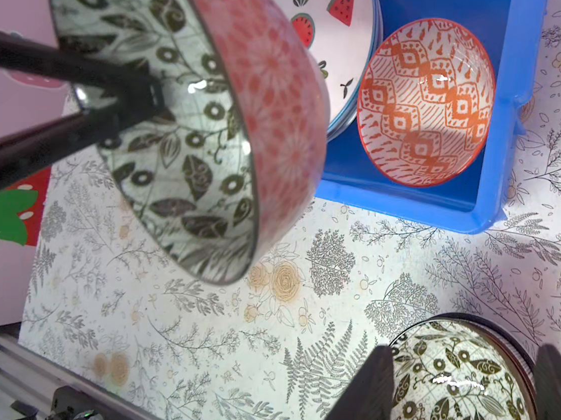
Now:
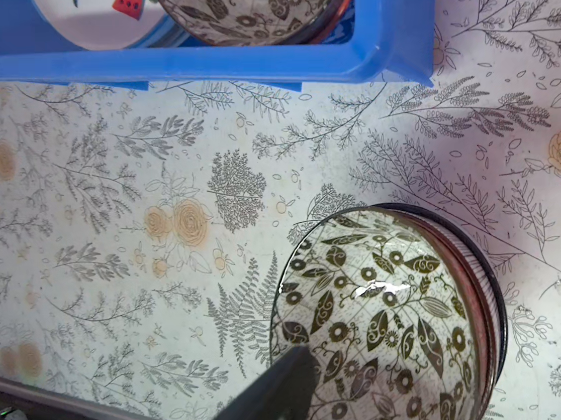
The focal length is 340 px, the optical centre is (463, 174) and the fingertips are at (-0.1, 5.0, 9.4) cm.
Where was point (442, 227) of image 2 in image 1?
[504, 338]
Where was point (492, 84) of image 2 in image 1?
[552, 222]
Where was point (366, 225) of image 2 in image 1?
[451, 331]
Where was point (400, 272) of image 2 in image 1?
[465, 368]
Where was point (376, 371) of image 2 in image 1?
out of view
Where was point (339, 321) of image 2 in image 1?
[411, 400]
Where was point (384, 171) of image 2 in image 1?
[455, 273]
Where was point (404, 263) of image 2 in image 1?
[469, 361]
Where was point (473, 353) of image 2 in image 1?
out of view
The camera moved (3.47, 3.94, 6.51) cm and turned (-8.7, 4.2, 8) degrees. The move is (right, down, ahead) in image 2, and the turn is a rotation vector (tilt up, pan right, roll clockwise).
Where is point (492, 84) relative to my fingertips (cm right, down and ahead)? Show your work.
Match in image 1: (552, 222)
Lens distortion: small, but non-square pixels can throw off triangulation
Depth ≈ 21.6 cm
Right of the camera ≈ 1.9 cm
Down from the camera ≈ -5.4 cm
Offset = (right, down, depth) - fingertips = (1.9, -5.4, 21.6) - (-0.1, 5.0, 9.4) = (2.0, -10.4, 12.2) cm
Is that point where the fingertips would close? no
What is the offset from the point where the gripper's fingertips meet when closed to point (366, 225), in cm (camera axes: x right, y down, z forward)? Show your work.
Match in image 1: (451, 331)
Lens distortion: small
With the camera's turn undone = (451, 331) rotated by (8.7, -4.2, -8) degrees = (445, 274)
Shift in x = 445 - 366 = 79 px
Pixels from centre = 445 - 463 = -18 px
Depth = (focal length × move right - pixels from centre × move ahead) / shift = (340 × 3.47 - (-18) × 6.51) / 79 = (1179.8 - (-117.18)) / 79 = 1296.98 / 79 = 16.4 cm
Right of the camera ≈ -4.7 cm
Down from the camera ≈ 2.3 cm
Offset = (right, down, depth) - fingertips = (-4.7, 2.3, 16.4) - (-0.1, 5.0, 9.4) = (-4.6, -2.7, 7.0) cm
Is that point where the fingertips would close? no
